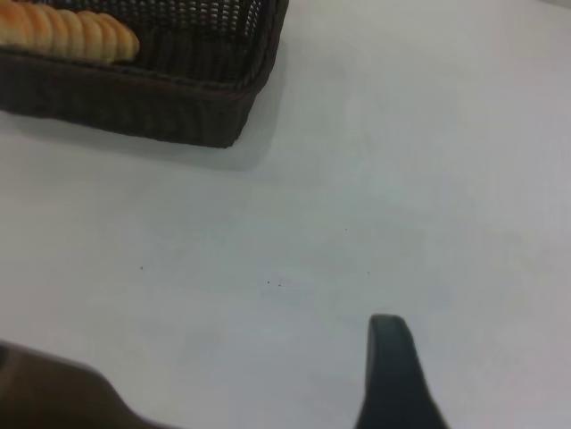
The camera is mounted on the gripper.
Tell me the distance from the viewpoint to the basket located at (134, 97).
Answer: 46.4 centimeters
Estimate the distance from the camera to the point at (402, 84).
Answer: 59.5 centimeters
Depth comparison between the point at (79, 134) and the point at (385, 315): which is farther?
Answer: the point at (79, 134)
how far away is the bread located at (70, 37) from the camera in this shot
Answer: 48.2 centimeters
